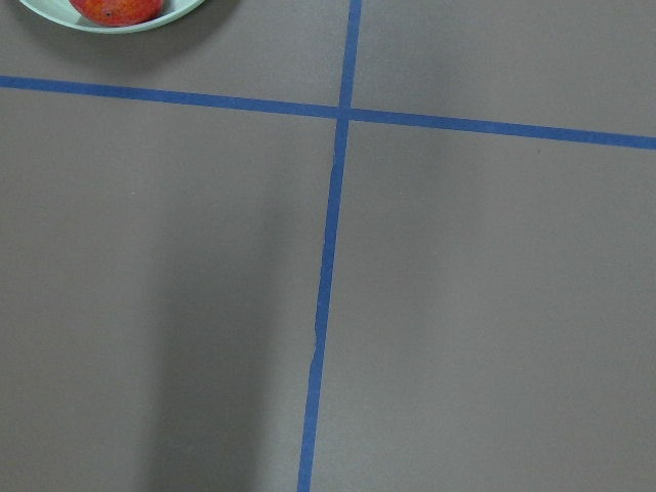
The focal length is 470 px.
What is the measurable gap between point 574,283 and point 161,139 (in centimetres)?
36.1

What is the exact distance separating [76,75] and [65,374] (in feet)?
0.826

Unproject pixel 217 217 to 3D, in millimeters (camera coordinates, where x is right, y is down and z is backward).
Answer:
(-91, -22, -392)

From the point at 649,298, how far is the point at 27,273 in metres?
0.510

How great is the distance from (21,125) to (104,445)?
0.276m

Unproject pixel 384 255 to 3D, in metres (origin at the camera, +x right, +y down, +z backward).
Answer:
(0.046, 0.009, -0.388)

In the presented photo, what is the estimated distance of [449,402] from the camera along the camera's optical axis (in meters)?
0.377

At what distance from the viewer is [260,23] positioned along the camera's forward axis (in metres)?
0.406

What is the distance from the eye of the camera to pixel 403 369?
38.0 cm

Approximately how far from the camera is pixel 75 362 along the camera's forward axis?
0.383 meters

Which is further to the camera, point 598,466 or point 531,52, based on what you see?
point 531,52

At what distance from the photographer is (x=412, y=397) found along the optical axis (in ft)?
1.240

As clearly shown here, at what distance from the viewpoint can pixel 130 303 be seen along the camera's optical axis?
0.387 m

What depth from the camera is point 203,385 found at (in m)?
0.380

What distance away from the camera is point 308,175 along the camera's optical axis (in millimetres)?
394

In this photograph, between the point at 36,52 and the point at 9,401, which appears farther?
the point at 36,52

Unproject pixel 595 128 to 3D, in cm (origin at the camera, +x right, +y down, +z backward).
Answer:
(22.3, -9.7, -39.5)

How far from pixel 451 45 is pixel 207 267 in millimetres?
278

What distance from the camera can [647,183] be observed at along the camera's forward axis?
390mm

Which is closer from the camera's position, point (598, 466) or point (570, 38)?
point (598, 466)

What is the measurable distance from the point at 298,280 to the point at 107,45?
0.261m
